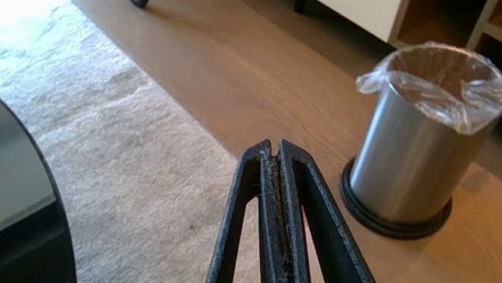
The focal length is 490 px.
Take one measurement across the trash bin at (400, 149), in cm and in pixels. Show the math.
Physical size ≈ 36.5 cm
Opposite edges: (358, 220), (460, 49)
Size in pixels = √((460 − 358)² + (220 − 49)²) = 199 px
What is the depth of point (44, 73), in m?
1.250
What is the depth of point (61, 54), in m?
1.300
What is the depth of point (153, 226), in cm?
96.0
